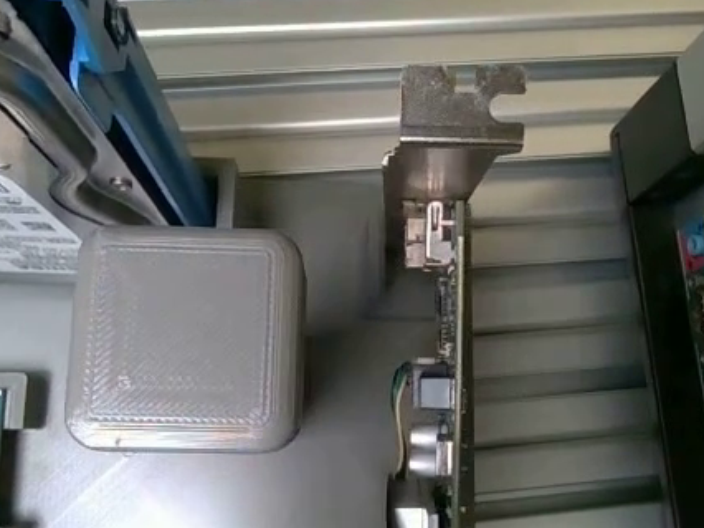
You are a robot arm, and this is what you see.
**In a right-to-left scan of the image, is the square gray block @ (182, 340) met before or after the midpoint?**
After.

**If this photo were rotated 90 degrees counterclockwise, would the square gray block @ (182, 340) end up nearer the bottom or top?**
Bottom.

